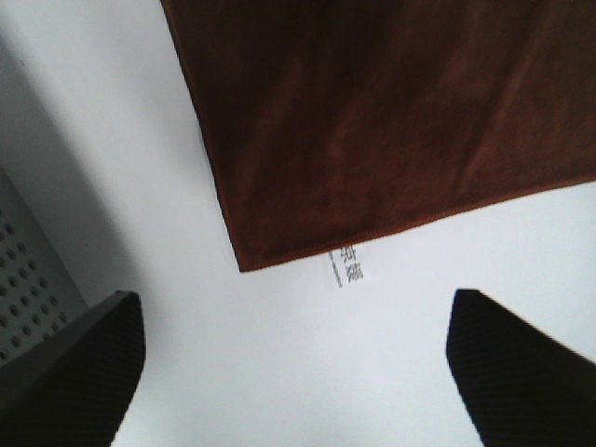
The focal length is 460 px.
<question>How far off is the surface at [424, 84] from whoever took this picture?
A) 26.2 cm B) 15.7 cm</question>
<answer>A</answer>
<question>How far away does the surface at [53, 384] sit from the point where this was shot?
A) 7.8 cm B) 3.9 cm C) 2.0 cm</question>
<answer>A</answer>
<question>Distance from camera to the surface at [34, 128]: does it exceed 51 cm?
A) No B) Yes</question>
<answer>A</answer>
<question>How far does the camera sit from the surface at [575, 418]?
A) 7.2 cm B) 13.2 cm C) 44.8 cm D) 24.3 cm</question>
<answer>A</answer>
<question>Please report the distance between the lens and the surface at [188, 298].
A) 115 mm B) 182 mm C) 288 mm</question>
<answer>C</answer>
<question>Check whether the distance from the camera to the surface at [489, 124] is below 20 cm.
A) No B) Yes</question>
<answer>A</answer>
